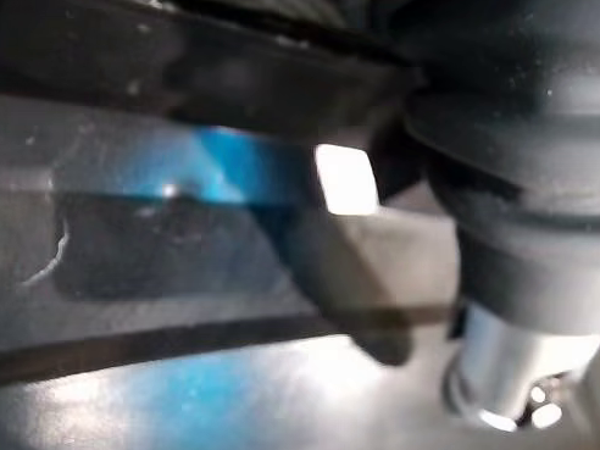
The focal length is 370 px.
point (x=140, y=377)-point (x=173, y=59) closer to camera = point (x=140, y=377)
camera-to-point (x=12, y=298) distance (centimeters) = 12
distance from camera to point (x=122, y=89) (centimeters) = 13
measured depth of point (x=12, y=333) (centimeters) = 12
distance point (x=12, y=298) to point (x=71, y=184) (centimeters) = 4
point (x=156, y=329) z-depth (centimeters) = 13
